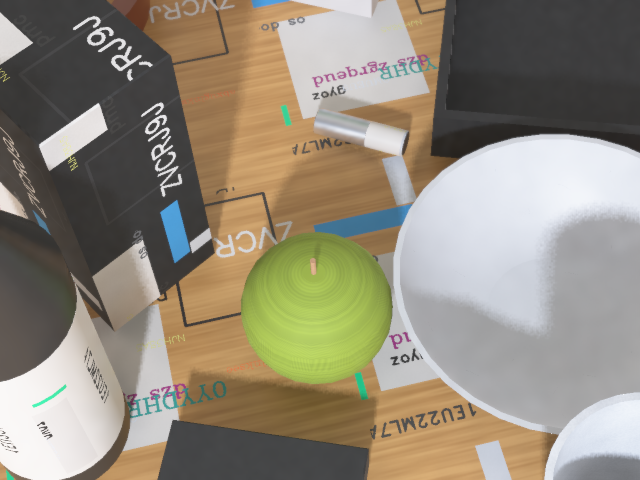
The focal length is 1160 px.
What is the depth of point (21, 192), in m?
0.53
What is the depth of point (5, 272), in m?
0.41
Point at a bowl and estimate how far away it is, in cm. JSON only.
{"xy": [527, 277], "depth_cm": 57.6}
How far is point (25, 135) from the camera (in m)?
0.45
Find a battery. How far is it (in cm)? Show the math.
Location: (361, 132)
Endpoints: (314, 119), (407, 144)
Apparent size = √((407 - 314)² + (144 - 119)²) = 96 px
Actual size ≈ 5.2 cm
Distance = focal length · actual size / apparent size = 1160 · 5.2 / 96 = 62.8 cm
